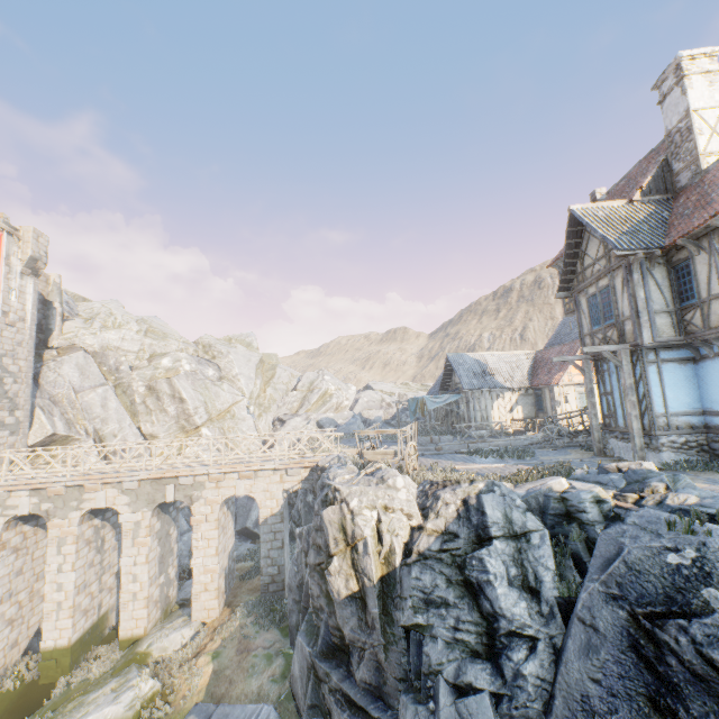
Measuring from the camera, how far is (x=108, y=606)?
717 inches

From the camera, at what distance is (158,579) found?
678 inches

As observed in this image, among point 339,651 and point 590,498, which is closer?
point 590,498

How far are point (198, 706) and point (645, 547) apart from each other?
14045 millimetres

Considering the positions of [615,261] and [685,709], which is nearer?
[685,709]

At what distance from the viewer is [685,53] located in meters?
13.2

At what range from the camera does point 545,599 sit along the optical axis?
22.8 ft

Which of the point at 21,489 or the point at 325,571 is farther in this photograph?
the point at 21,489

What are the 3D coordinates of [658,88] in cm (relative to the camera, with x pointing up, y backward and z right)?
(1090, -1445, 1203)

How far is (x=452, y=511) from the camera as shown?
340 inches

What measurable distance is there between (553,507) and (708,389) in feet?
25.5

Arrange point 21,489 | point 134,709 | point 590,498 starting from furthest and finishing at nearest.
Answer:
point 21,489 > point 134,709 > point 590,498

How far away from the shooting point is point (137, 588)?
16.0 m

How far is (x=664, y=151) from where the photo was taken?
1418cm

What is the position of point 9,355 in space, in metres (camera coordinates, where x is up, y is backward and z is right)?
(0.23, -20.78, -20.23)

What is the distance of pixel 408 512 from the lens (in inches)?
353

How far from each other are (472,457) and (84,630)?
755 inches

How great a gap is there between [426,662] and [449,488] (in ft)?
11.9

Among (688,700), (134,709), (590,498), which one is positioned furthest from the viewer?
(134,709)

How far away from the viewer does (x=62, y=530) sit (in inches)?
623

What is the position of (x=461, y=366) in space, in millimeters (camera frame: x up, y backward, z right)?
(-569, -28016, 7923)

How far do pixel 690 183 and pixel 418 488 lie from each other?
49.0 feet

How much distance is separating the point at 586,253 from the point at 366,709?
16679 mm
